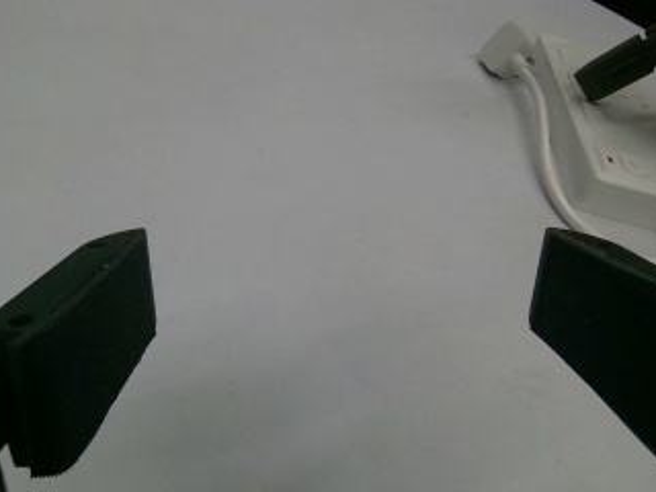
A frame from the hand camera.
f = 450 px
Given the spot at pixel (x=93, y=445) and the spot at pixel (x=552, y=413), the farther one from the lens is the spot at pixel (x=552, y=413).
Between the spot at pixel (x=484, y=318) and the spot at pixel (x=531, y=251), the more distant from the lens is the spot at pixel (x=531, y=251).
The spot at pixel (x=599, y=72) and the spot at pixel (x=556, y=408) differ in depth, and the closer of them is the spot at pixel (x=556, y=408).
The camera is separated from the spot at pixel (x=66, y=445) by 7 cm.
